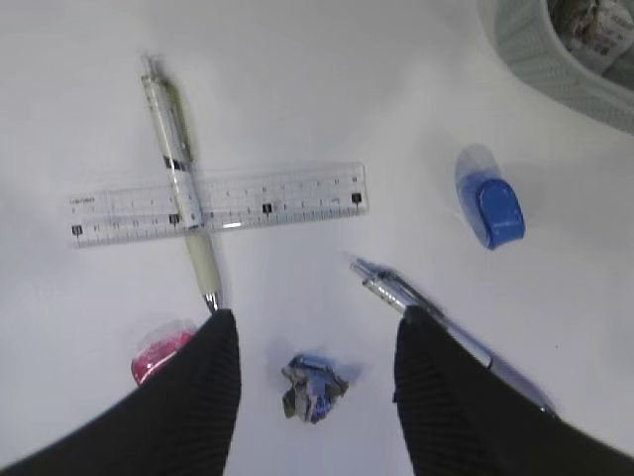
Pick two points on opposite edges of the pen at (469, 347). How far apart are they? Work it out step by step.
Real size ~ 14.3 cm
Edge pixels: (356, 260), (555, 413)
Size in the image = sqrt((555 - 356)**2 + (413 - 260)**2) = 251 px
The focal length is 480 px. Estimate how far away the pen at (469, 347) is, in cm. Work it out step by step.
Distance from the camera = focal length * real size / size in the image = 480 * 14.3 / 251 = 27.3 cm
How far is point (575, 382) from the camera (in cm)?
28.2
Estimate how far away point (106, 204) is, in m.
0.27
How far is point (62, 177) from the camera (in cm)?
27.6
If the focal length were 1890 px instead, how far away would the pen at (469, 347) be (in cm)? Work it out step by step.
Distance from the camera = focal length * real size / size in the image = 1890 * 14.3 / 251 = 107.7 cm
